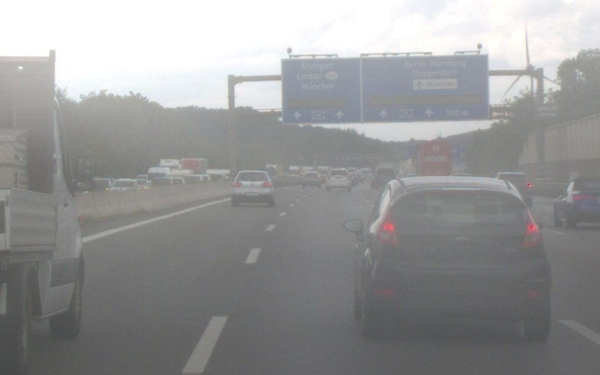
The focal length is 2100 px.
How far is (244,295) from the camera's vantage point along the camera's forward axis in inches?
995

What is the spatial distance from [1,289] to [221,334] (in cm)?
740

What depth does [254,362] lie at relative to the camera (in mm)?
16623

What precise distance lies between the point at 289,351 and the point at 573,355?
229 cm

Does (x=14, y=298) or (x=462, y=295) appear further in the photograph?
(x=462, y=295)

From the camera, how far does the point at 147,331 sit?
19.6 metres

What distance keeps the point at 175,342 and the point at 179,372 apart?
9.64ft

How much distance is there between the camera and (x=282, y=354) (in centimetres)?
1734

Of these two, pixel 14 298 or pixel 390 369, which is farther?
pixel 390 369

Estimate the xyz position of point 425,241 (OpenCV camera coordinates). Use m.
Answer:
(1.01, 0.43, 16.86)

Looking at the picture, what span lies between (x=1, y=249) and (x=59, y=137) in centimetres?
421

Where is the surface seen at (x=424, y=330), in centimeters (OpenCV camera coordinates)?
(100, 114, 1688)

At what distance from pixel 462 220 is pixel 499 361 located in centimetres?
121

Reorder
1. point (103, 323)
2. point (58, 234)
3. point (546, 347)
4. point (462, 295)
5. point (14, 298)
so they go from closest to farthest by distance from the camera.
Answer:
1. point (14, 298)
2. point (58, 234)
3. point (462, 295)
4. point (546, 347)
5. point (103, 323)

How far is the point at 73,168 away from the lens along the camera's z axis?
16401mm

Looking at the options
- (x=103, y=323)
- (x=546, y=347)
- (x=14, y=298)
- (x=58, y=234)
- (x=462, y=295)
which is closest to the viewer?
(x=14, y=298)

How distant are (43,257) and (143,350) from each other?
3375 millimetres

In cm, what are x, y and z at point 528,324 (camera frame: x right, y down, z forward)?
(183, 109, 1678)

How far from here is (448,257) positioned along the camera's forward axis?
55.1 feet

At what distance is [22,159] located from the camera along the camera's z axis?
47.7ft

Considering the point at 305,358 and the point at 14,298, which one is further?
the point at 305,358

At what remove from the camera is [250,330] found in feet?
64.9

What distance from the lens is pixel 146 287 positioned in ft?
86.5
